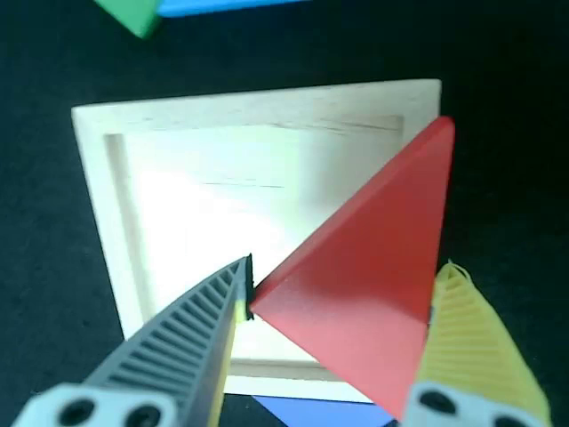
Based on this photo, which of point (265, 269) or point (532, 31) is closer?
point (532, 31)

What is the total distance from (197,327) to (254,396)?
0.320 feet

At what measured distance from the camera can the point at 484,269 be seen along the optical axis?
14.5 cm

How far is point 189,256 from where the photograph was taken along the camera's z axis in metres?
0.16

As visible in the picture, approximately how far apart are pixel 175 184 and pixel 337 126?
6.3 centimetres

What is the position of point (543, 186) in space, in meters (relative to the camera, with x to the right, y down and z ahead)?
(0.088, -0.007, 0.133)

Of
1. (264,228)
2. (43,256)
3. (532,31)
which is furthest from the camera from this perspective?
(43,256)

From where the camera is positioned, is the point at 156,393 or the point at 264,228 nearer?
the point at 156,393

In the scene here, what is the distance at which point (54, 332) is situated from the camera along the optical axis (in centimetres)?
18.6

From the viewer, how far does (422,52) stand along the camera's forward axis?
12.6 centimetres

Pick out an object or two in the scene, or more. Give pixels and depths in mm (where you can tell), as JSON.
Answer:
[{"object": "red triangle", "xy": [364, 276]}, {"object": "square wooden tray", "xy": [267, 101], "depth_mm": 132}]

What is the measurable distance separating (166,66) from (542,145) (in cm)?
12.6

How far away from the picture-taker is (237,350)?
170mm

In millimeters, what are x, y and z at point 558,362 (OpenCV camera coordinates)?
(108, 59, 153)

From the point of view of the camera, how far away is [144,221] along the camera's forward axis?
15.7 centimetres

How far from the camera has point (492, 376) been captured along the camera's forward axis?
8.2 cm

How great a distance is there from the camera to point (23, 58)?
5.72 inches

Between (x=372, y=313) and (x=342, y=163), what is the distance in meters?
0.05
